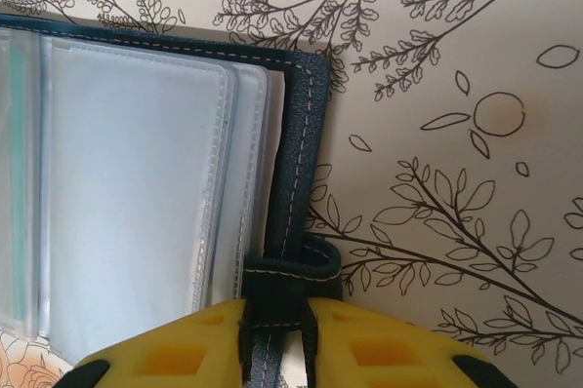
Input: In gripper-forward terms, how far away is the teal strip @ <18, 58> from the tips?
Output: approximately 3.7 centimetres
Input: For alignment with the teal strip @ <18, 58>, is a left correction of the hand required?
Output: yes
